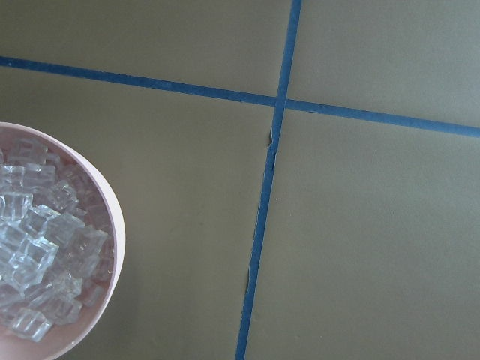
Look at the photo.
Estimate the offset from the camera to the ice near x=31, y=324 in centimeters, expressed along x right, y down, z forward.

(-19.0, 13.2, 31.2)

